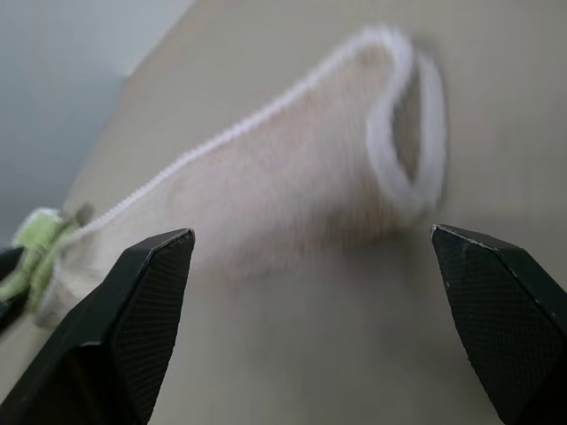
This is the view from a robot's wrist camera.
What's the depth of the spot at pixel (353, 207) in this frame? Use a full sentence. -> Judging by eye, the spot at pixel (353, 207) is 14.6 centimeters from the camera.
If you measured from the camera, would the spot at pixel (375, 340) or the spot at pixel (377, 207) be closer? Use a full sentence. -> Of the spot at pixel (377, 207) and the spot at pixel (375, 340), the one nearer the lens is the spot at pixel (375, 340).
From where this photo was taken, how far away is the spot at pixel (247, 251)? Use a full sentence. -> The camera sees the spot at pixel (247, 251) at a depth of 18.6 centimeters.
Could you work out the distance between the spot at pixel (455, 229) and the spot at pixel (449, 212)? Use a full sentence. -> The estimated distance from the spot at pixel (449, 212) to the spot at pixel (455, 229) is 3.0 centimeters.
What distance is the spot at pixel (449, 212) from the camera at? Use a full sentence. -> The distance between the lens and the spot at pixel (449, 212) is 12.0 centimeters.
